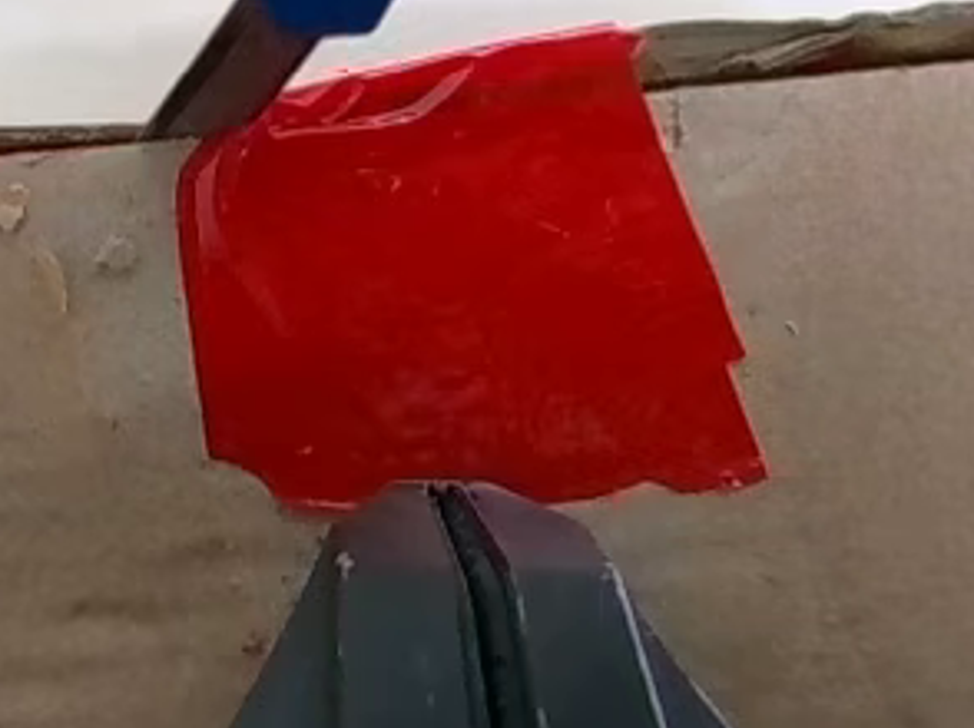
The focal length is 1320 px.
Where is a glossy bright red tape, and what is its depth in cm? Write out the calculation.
Pixel: (455, 279)
Edge pixels: (194, 326), (702, 253)
Size in pixels = sqrt((702 - 194)^2 + (326 - 253)^2) = 513 px
Actual size: about 4.4 cm
Depth = focal length * actual size / size in pixels = 1320 * 4.4 / 513 = 11.3 cm
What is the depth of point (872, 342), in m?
0.111
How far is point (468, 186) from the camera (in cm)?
11.9
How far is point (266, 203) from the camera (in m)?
0.117
